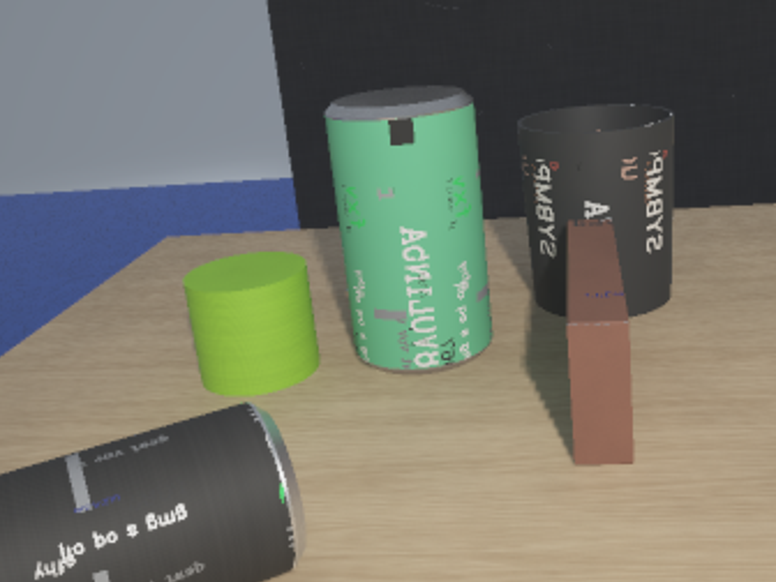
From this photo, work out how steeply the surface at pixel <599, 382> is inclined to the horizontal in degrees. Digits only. 90
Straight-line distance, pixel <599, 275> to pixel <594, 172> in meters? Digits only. 0.088
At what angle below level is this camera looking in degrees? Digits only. 20
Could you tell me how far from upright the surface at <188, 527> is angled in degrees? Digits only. 22
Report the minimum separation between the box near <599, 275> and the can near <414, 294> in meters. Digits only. 0.038
